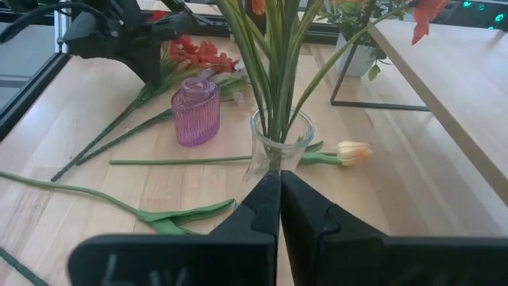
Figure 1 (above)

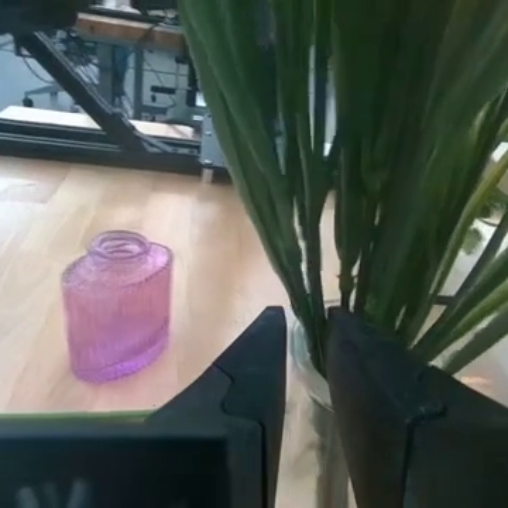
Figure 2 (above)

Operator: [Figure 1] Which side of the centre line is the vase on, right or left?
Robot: right
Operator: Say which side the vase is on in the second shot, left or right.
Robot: left
